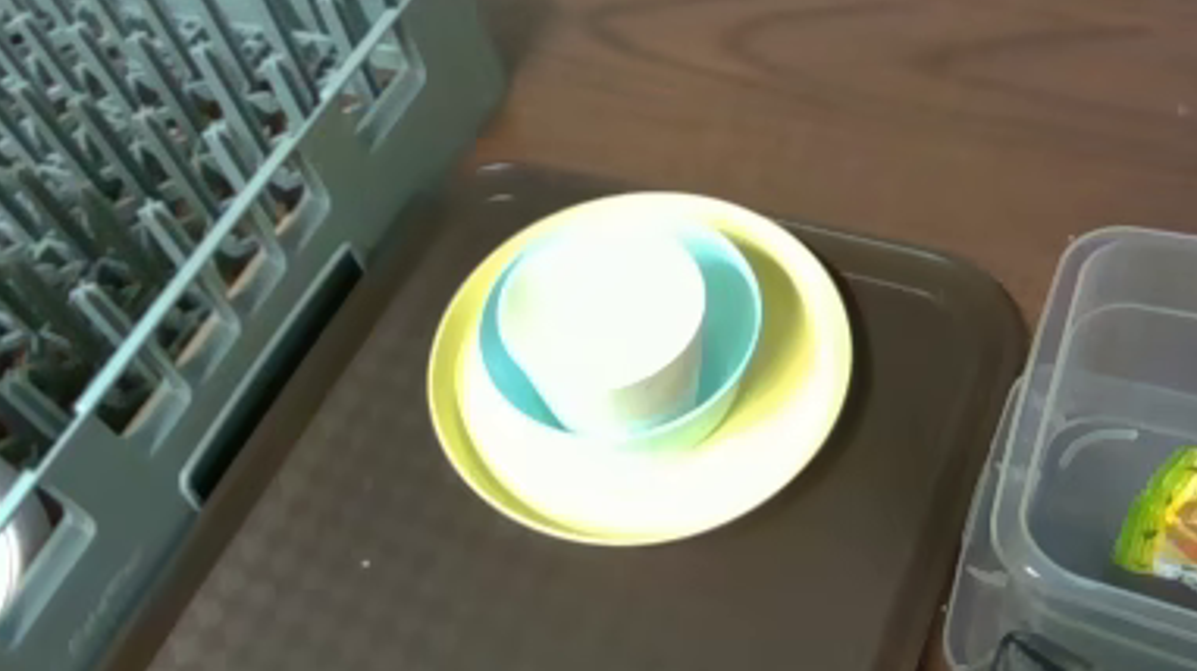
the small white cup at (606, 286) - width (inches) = 3
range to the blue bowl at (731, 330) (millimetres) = 405
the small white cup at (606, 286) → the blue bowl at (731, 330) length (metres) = 0.06
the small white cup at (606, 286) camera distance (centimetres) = 38
